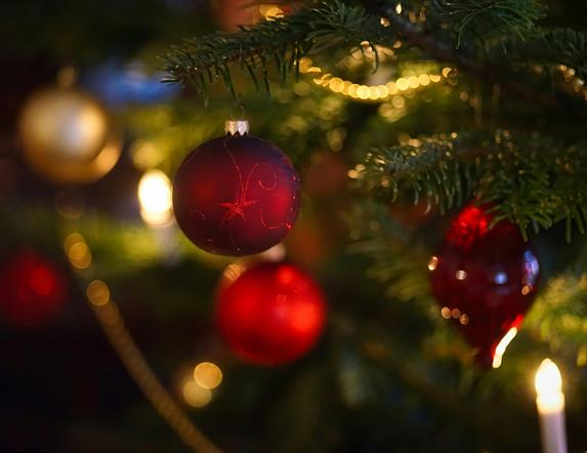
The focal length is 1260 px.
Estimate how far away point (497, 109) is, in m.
0.76
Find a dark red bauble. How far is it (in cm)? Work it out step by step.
Position in the image: (484, 281)
Edges: (477, 207), (490, 365)
Apparent size = sqrt((490 - 477)^2 + (365 - 207)^2) = 159 px
True size: about 8.5 cm
Depth = focal length * true size / apparent size = 1260 * 8.5 / 159 = 67.4 cm
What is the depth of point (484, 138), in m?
0.69
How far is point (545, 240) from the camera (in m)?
0.86
